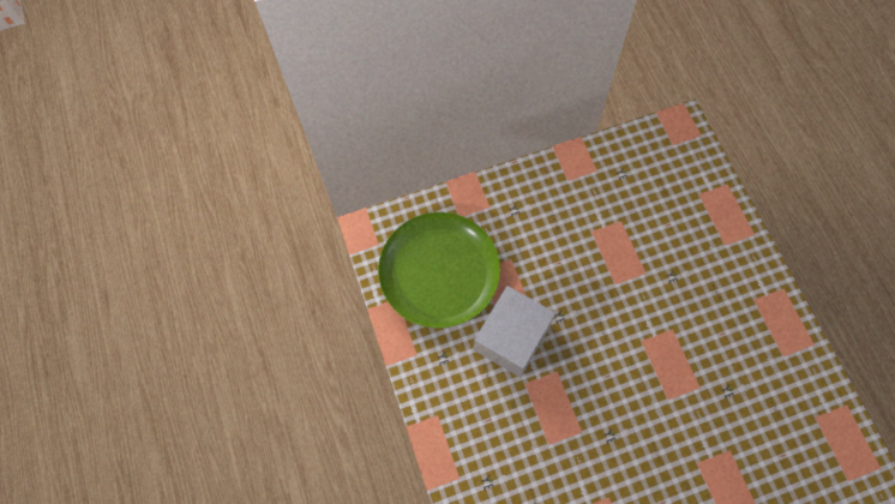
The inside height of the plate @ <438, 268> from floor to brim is 2.2 centimeters.
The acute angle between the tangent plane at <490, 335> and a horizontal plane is 0 deg.
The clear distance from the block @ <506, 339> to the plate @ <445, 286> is 1.4 centimeters.
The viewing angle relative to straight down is 20 deg.
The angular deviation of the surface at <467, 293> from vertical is 90 deg.
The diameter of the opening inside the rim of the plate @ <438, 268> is 18.0 centimeters.
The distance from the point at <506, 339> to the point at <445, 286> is 14.3 centimeters.
